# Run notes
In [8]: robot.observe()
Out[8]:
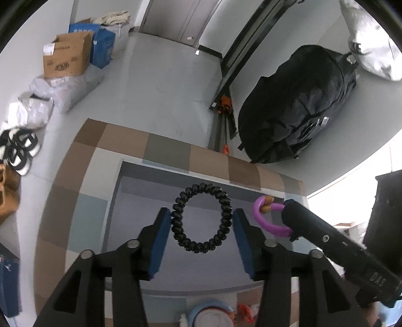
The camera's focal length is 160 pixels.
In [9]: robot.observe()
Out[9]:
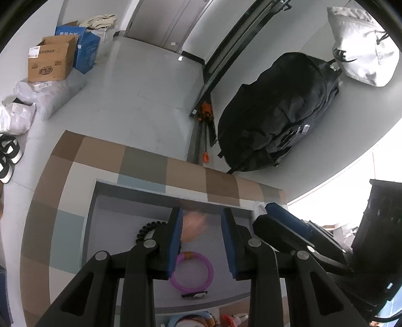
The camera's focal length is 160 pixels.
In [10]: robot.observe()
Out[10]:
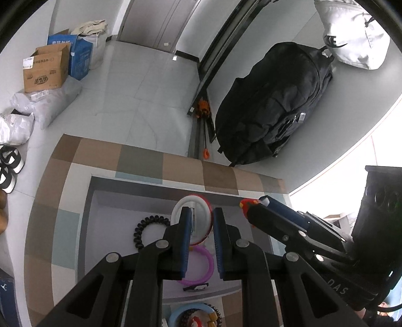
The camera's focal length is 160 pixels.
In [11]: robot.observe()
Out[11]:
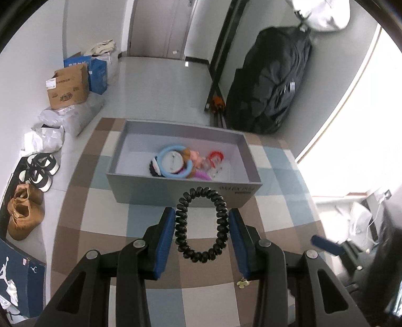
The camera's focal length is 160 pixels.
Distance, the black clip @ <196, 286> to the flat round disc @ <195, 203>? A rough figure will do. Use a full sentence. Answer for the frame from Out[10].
A straight line from the black clip @ <196, 286> to the flat round disc @ <195, 203> would be 88 millimeters long.

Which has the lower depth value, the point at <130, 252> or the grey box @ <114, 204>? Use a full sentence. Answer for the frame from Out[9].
Of the point at <130, 252> and the grey box @ <114, 204>, the camera is closer to the point at <130, 252>.

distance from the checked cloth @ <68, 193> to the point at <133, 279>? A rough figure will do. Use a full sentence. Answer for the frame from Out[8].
A straight line from the checked cloth @ <68, 193> to the point at <133, 279> would be 139 millimeters long.

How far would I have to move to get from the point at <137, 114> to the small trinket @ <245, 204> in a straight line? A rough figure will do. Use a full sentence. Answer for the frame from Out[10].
Between the point at <137, 114> and the small trinket @ <245, 204>, the distance is 911 millimeters.

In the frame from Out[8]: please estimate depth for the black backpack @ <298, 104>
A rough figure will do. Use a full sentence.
The depth of the black backpack @ <298, 104> is 337 millimeters.

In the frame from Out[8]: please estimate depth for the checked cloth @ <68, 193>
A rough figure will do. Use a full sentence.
Along the camera's viewing axis, the checked cloth @ <68, 193> is 128 millimeters out.

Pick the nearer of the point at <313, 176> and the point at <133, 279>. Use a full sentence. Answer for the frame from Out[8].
Of the two, the point at <313, 176> and the point at <133, 279>, the one nearest the camera is the point at <133, 279>.

